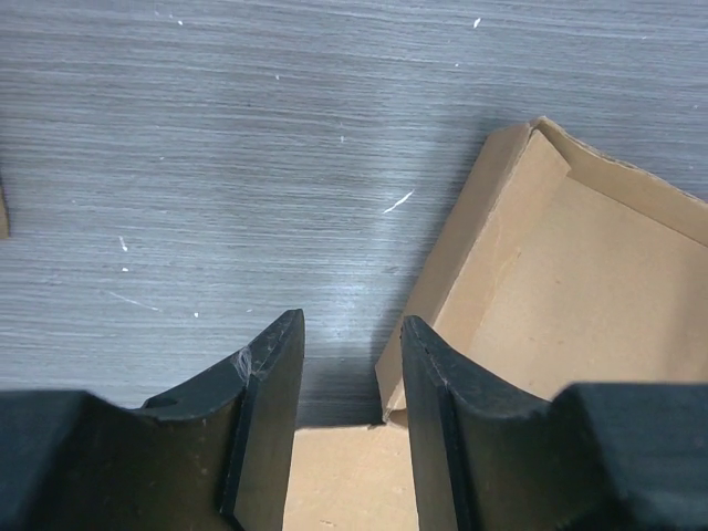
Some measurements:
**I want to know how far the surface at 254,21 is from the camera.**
around 26.6 centimetres

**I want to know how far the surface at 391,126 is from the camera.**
around 28.3 centimetres

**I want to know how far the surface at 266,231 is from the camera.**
around 29.2 centimetres

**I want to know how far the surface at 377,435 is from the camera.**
around 26.2 centimetres

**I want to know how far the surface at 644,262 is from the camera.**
around 31.2 centimetres

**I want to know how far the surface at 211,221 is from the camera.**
around 28.9 centimetres

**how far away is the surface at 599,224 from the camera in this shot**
around 30.4 centimetres

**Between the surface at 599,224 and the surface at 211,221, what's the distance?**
around 26.9 centimetres

